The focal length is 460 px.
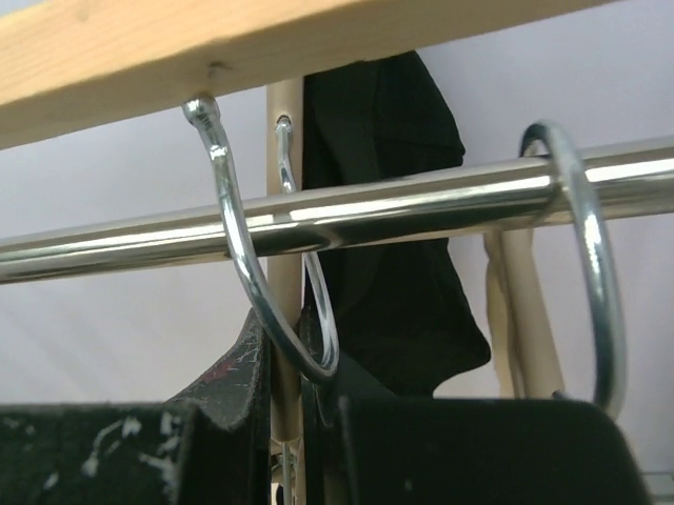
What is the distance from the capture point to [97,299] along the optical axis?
1.374ft

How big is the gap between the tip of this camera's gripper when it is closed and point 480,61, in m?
0.212

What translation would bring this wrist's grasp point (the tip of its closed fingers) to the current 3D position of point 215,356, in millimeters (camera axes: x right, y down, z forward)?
(-112, 86, 315)

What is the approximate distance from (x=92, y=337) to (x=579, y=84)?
1.558ft

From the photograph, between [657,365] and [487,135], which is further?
[657,365]

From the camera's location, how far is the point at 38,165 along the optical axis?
0.331 metres

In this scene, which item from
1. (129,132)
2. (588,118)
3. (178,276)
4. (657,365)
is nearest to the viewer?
(588,118)

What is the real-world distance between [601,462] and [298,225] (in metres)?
0.056

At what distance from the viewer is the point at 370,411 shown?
34mm

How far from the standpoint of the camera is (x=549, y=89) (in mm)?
285

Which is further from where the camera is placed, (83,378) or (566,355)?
(83,378)

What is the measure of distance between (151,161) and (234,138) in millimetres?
65

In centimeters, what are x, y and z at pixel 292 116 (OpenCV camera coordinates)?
(-1.2, -3.7, 12.4)

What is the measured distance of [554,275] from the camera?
0.377 m

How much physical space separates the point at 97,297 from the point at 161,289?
67 millimetres

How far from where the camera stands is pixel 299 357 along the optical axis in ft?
0.296

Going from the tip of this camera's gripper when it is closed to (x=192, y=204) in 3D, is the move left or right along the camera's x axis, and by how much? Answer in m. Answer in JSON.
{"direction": "left", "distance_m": 0.099}

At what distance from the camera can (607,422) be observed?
3.6cm

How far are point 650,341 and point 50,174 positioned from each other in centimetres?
52.2

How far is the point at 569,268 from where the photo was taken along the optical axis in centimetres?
37.2

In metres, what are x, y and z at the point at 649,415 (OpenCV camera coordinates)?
(0.319, 0.167, 0.483)

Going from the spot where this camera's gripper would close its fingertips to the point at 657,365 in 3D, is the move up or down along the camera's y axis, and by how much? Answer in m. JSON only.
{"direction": "down", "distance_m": 0.083}

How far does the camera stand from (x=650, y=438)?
507 millimetres

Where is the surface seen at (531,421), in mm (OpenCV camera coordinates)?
(14, 13, 35)

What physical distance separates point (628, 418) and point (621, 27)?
1.315ft

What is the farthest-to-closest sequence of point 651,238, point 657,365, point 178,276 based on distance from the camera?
point 657,365, point 178,276, point 651,238
